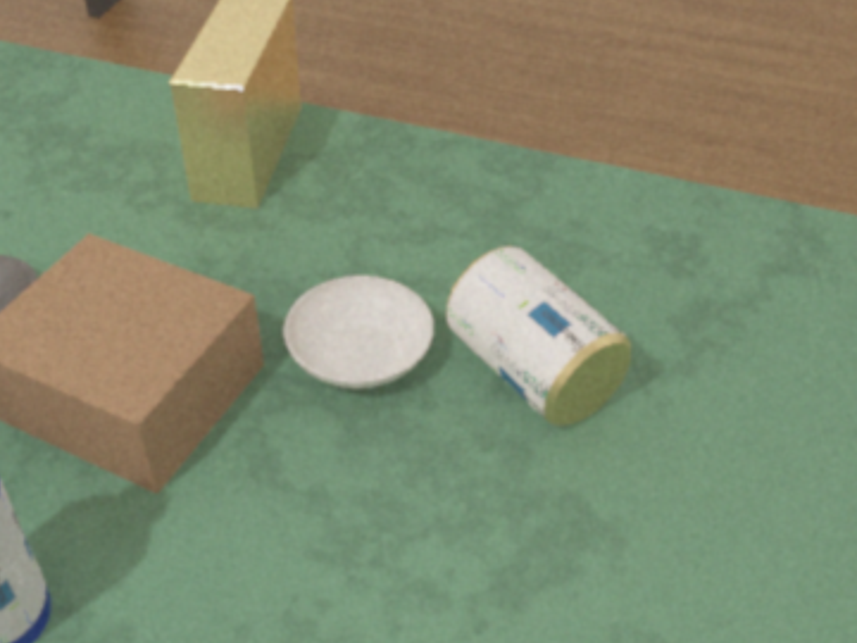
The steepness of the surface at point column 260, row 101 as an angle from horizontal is 90°.
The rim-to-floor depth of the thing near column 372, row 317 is 1 inch.
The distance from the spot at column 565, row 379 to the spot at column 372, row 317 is 7 inches.
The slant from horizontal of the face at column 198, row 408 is 90°.
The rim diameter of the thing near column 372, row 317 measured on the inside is 4 inches.
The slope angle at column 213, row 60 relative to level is 0°.
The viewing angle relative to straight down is 45°.
